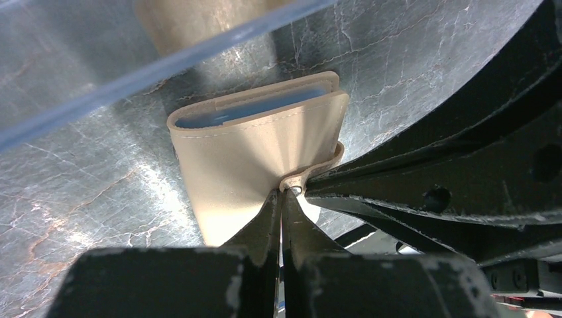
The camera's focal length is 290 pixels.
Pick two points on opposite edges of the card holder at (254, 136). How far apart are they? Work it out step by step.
Real size: about 7.5 cm
Opposite edges: (183, 181), (337, 136)
Apparent size = sqrt((337 - 183)^2 + (181 - 136)^2) = 160 px
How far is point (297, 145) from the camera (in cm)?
13.2
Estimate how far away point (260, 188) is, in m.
0.14
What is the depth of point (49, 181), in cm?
10.5
